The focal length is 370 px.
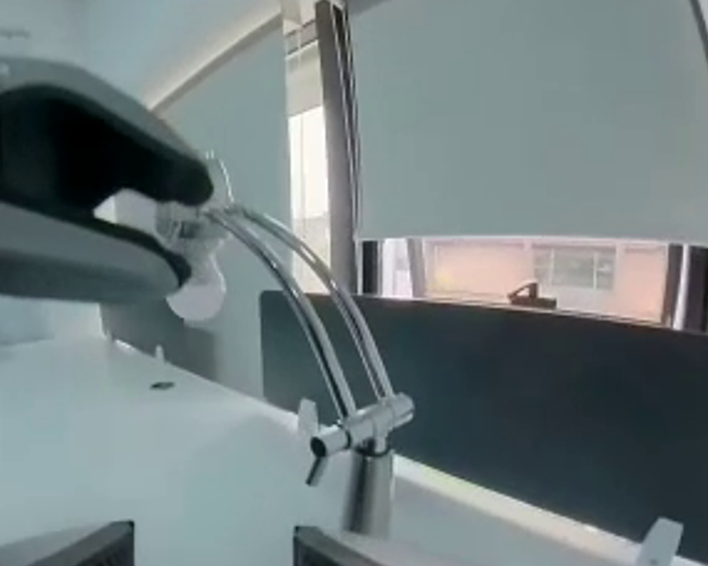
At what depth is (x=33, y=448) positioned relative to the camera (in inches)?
18.43

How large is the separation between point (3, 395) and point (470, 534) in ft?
3.624

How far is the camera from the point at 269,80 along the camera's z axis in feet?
3.175

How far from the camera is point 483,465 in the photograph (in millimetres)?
487

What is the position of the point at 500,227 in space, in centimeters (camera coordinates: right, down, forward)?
(27.6, -10.7, 74.1)

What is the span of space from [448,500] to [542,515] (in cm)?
12.7

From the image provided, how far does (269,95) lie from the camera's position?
0.969 metres

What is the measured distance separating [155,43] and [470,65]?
3.455 ft

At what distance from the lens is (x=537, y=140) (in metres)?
0.689

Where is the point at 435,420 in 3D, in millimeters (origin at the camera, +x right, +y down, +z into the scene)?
(123, 189, 529)

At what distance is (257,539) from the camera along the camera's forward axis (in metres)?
0.366

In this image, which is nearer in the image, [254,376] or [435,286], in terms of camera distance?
[254,376]

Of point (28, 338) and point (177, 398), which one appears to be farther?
point (28, 338)

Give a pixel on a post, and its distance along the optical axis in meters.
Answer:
[368, 467], 0.172 meters

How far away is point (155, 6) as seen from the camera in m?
1.096

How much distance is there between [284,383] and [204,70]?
1040 mm

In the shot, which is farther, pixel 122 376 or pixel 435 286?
pixel 435 286

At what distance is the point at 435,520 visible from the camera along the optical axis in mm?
447
